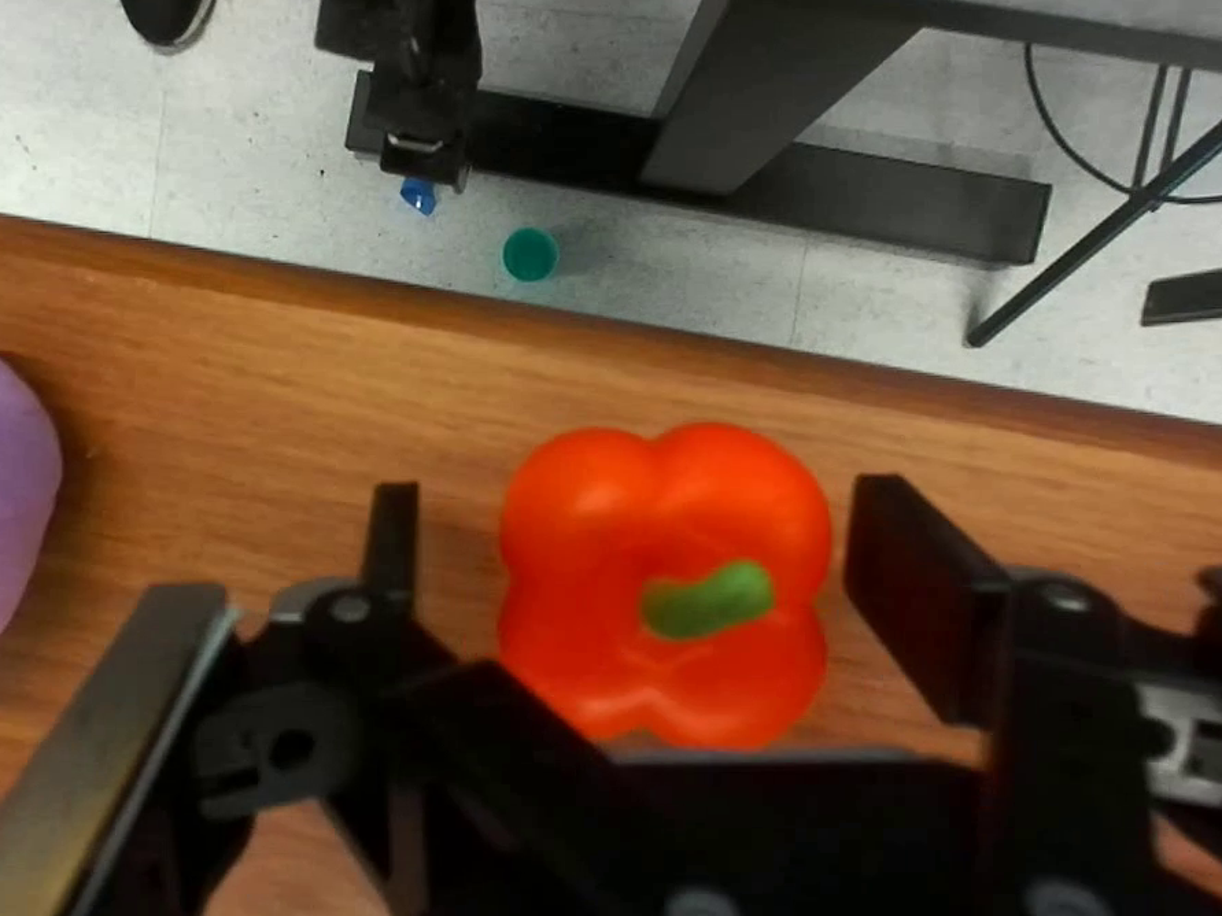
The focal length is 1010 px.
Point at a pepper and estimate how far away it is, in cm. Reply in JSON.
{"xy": [665, 532], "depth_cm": 15.3}
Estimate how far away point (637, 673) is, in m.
0.152
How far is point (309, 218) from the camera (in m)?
0.940
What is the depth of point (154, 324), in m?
0.190
